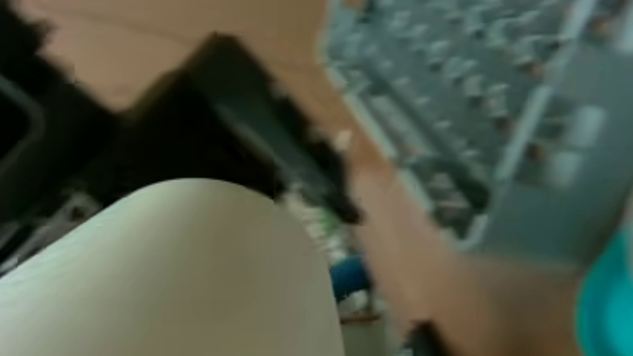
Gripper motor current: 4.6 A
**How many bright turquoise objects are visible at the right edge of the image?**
One

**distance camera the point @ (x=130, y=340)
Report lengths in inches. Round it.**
2 inches.

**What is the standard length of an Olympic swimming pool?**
An Olympic swimming pool is 50 metres long.

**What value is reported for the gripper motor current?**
4.6 A

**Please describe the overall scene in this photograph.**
The view is blurred and tilted, showing a brownish surface with a grey object resembling a keyboard at the upper right. A large, smooth, cream-coloured shape fills the lower left, with dark objects behind it. A bright turquoise item is partly visible at the right edge.

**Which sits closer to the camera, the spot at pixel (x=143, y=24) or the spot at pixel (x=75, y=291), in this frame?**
The spot at pixel (x=75, y=291).

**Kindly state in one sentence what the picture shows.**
The picture shows a blurred close-up of a brownish surface holding a grey keyboard-like object, several dark items and a large pale rounded form in the foreground.

